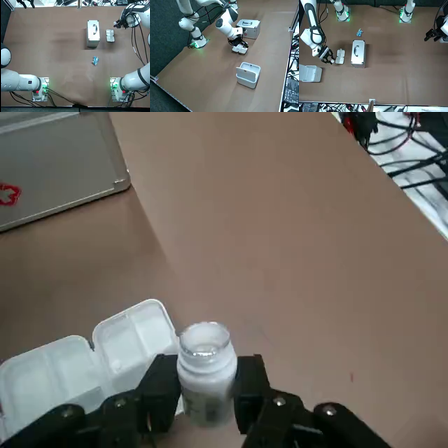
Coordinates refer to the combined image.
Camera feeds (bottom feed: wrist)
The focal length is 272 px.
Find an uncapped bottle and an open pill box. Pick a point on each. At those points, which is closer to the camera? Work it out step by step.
Uncapped bottle: pixel (204, 367), depth: about 11.5 cm
Open pill box: pixel (105, 354), depth: about 25.7 cm
Depths: 11.5 < 25.7
Closer to the camera: uncapped bottle
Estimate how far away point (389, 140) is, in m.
0.428
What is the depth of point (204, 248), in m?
0.323
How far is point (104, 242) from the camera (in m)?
0.313
